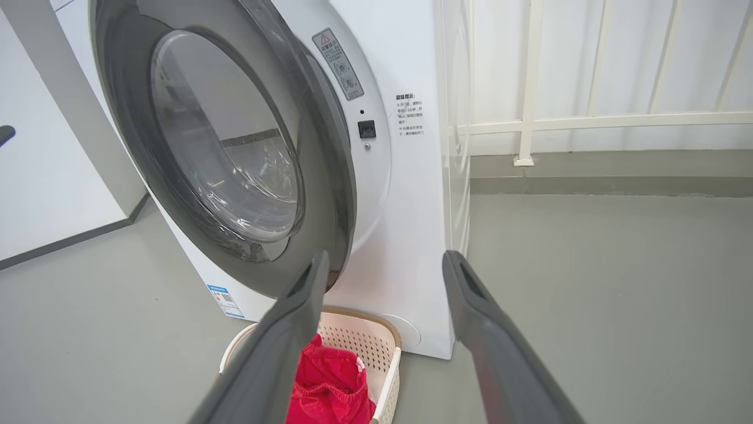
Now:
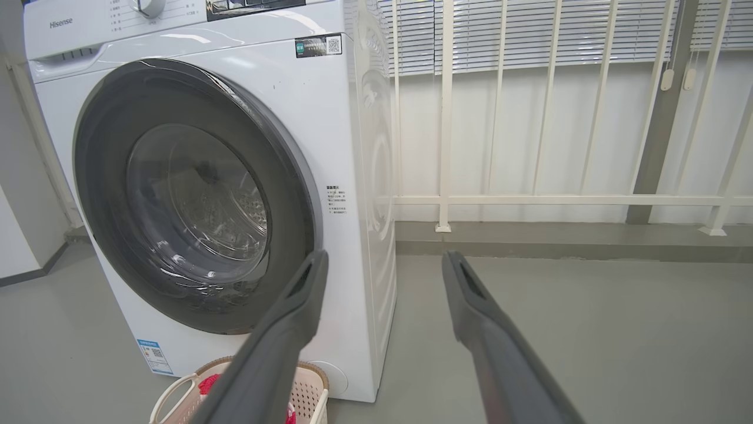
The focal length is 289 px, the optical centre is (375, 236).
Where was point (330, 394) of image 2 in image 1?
[402, 349]
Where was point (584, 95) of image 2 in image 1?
out of view
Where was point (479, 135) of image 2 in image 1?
[577, 36]
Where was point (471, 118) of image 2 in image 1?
[568, 13]
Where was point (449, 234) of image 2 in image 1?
[532, 168]
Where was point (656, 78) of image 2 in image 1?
out of view
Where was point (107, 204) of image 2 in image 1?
[148, 144]
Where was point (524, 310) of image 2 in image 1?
[632, 260]
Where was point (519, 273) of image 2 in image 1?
[622, 214]
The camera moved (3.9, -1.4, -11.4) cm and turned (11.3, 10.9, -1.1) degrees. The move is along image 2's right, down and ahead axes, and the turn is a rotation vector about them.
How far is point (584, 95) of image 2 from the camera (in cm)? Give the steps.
Match in image 1: out of view, so can't triangulate
Estimated depth ≈ 122.8 cm
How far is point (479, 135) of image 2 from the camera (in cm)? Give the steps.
Match in image 1: (577, 36)
Lens distortion: too large to triangulate
Estimated depth ≈ 138.8 cm
